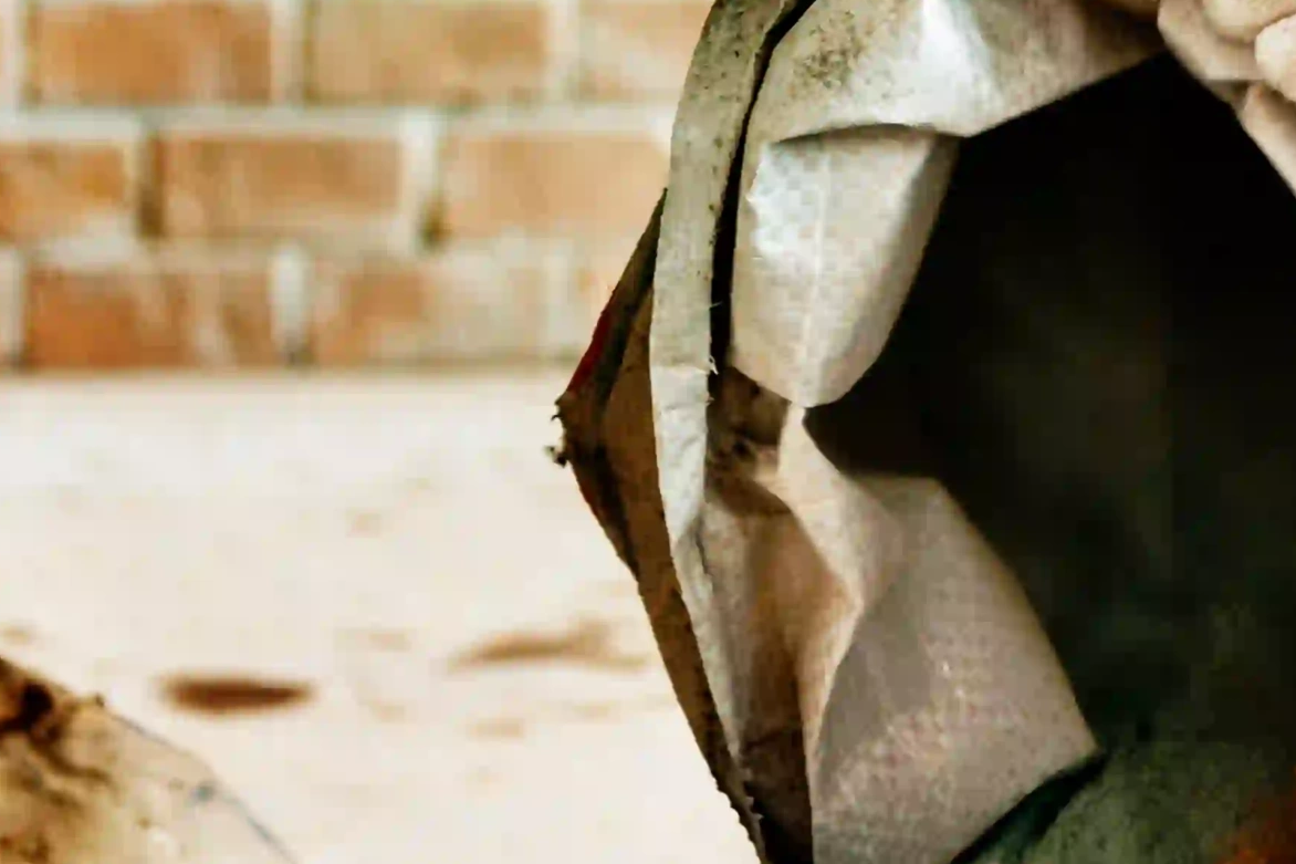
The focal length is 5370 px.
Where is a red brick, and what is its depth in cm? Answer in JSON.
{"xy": [440, 310], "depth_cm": 405.7}
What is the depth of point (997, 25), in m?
1.454
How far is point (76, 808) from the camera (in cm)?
201.3
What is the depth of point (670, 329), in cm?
145.5
